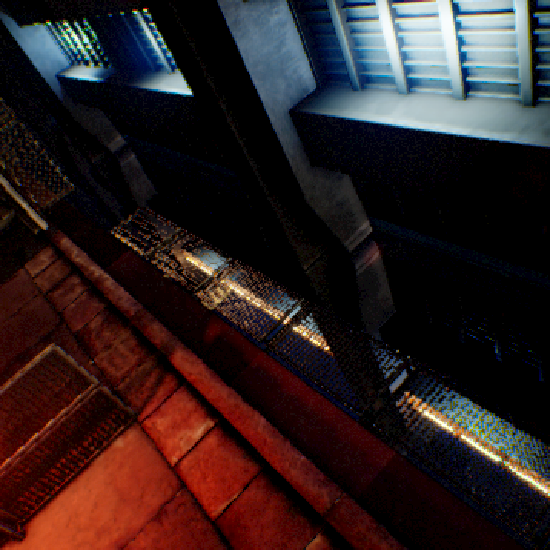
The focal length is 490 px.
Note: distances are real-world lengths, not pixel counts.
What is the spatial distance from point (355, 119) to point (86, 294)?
8.40 m

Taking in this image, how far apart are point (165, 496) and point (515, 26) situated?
1074 cm

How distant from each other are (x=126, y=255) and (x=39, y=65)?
27967mm

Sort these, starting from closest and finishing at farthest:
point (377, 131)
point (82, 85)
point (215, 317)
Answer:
point (215, 317)
point (377, 131)
point (82, 85)

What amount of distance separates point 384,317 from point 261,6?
45.3 ft

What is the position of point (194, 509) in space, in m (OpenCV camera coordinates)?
(-1.12, 3.26, 6.67)

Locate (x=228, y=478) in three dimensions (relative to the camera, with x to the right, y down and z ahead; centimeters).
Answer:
(-66, 287, 677)

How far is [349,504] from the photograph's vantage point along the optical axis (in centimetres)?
569

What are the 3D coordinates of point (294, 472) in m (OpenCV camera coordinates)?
(0.25, 2.58, 6.26)

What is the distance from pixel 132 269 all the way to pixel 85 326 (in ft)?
6.33

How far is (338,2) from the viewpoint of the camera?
43.7 feet

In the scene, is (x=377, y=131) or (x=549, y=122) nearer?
(x=549, y=122)

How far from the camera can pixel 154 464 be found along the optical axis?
750 cm

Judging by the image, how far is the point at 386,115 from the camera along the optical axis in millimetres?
13097

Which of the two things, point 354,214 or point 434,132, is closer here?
point 434,132

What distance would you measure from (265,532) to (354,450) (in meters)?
1.56

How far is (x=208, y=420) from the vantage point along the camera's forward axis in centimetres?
765

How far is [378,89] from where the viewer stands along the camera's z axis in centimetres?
1430

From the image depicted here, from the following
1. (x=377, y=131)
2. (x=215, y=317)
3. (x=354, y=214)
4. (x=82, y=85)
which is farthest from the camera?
(x=82, y=85)

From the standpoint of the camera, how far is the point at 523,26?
9839 millimetres

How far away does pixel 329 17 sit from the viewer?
46.4 ft

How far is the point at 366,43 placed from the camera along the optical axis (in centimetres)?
1376
